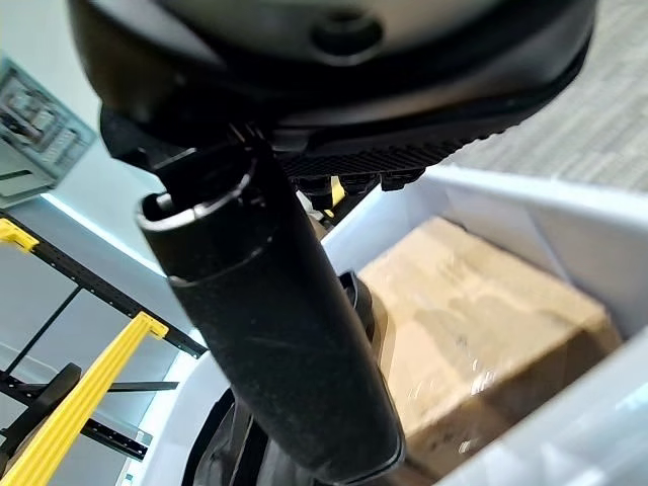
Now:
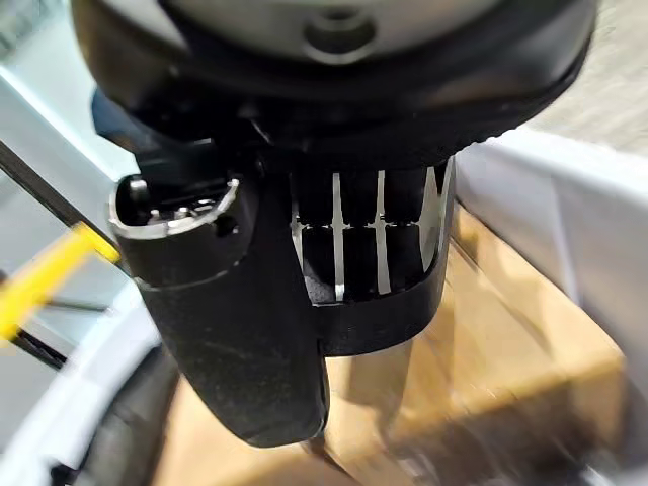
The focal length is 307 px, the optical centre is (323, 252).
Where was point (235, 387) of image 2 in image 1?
on the gripper
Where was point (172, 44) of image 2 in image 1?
on the gripper
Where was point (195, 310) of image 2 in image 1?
on the gripper
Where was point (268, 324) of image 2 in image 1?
on the gripper
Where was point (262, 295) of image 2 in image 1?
on the gripper
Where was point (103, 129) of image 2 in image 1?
on the gripper
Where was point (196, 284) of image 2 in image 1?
on the gripper
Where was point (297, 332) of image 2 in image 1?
on the gripper
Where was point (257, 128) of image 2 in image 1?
on the gripper
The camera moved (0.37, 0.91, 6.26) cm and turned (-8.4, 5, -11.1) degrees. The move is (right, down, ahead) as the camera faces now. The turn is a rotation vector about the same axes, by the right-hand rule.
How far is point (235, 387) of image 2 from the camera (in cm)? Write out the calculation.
Match in image 1: it moves with the camera, so can't triangulate
Depth: about 8.1 cm
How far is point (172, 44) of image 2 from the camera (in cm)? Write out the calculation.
Match in image 1: it moves with the camera, so can't triangulate
Depth: about 4.2 cm
